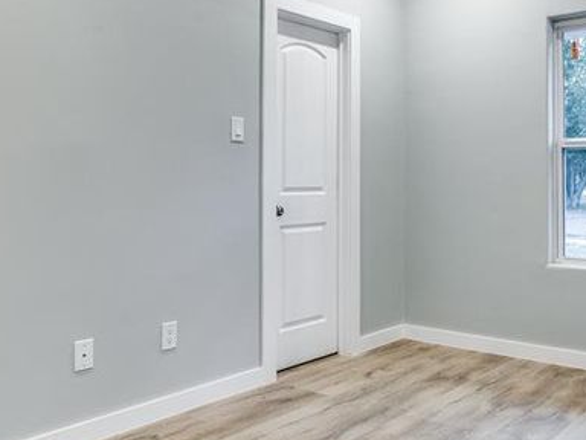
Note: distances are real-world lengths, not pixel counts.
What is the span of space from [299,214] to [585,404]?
1805 mm

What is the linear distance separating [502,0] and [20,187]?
2.82 meters

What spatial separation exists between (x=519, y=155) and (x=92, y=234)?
238 centimetres

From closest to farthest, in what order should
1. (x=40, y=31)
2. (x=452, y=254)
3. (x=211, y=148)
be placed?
(x=40, y=31) < (x=211, y=148) < (x=452, y=254)

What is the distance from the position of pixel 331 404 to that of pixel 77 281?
4.15ft

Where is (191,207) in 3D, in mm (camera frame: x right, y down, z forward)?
(-451, -68, 3253)

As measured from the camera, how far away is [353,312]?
4.12 metres

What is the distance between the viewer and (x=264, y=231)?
3.55m

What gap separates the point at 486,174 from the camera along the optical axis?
4.01 meters

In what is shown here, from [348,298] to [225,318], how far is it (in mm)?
957

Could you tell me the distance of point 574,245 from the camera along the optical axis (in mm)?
3743

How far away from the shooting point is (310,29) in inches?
153

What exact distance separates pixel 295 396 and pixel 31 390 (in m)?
1.18

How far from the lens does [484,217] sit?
403 cm

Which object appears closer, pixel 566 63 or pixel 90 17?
pixel 90 17

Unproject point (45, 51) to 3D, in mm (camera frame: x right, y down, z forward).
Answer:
(-936, -661, 2756)

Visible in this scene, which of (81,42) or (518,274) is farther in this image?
(518,274)

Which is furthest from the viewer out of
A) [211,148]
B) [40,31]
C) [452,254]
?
[452,254]

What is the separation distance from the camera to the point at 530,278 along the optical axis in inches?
151

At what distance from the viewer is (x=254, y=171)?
3.50 meters

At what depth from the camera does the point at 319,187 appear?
3.98 meters

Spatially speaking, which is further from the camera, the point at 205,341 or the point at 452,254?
the point at 452,254

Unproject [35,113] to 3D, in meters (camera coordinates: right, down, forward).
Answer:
(-0.96, -0.41, 2.74)
